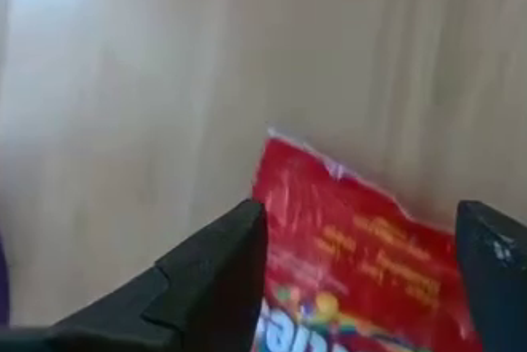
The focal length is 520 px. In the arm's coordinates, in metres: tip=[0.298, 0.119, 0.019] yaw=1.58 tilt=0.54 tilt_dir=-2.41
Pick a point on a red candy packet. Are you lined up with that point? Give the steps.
Red candy packet: pixel (356, 285)
Going straight down, the gripper lands at: (388, 219)
Error right in the picture ≈ -0.007 m
Error up in the picture ≈ -0.015 m
Picture right, in the arm's axes = (cos(yaw), sin(yaw)) = (cos(1.58), sin(1.58)) = (-0.009, 1.000)
Picture up, in the arm's axes = (-sin(yaw), cos(yaw)) = (-1.000, -0.009)
Move = error right × picture right + error up × picture up = -0.007 × (-0.009, 1.000) + (-0.015) × (-1.000, -0.009) = (0.015, -0.007) m
Goal = tip + move = (0.298, 0.119) + (0.015, -0.007) = (0.313, 0.112) m
Distance to move = √(0.015² + (-0.007)²) = 0.017 m
Lined up (within 0.02 m)? 0.017 < 0.02, so yes
